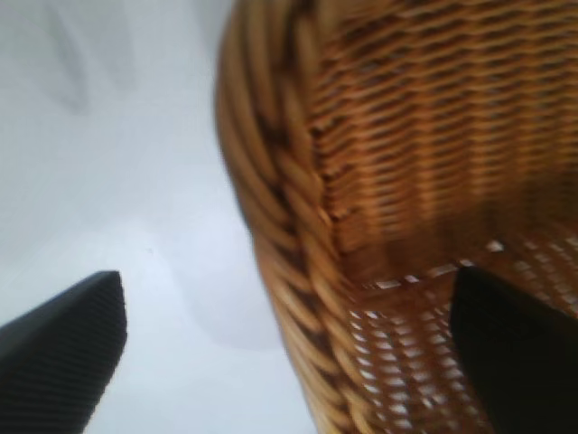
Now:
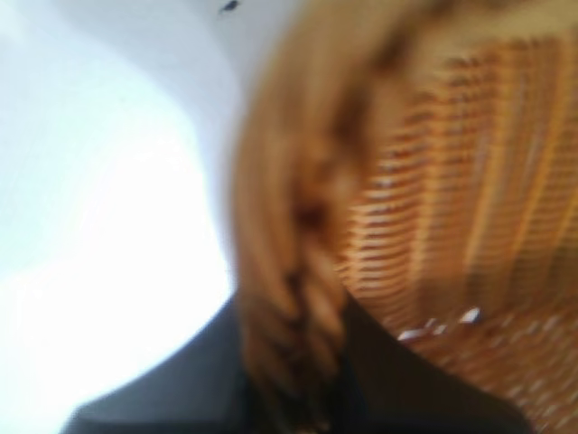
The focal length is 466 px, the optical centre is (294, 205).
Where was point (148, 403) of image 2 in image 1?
on the gripper
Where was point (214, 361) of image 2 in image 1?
on the gripper
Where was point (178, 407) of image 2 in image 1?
on the gripper
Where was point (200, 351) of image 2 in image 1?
on the gripper
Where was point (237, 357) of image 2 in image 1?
on the gripper
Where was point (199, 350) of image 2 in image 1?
on the gripper
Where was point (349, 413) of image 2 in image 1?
on the gripper
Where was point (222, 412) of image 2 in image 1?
on the gripper
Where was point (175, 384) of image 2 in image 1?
on the gripper
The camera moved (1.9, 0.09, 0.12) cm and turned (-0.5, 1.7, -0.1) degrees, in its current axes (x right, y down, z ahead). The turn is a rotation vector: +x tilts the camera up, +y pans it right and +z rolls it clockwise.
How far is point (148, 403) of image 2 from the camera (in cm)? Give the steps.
In image 1: it moves with the camera, so can't triangulate
Depth by eye ≈ 6.0 cm
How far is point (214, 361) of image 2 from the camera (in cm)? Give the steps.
In image 1: it moves with the camera, so can't triangulate
Depth by eye ≈ 7.5 cm
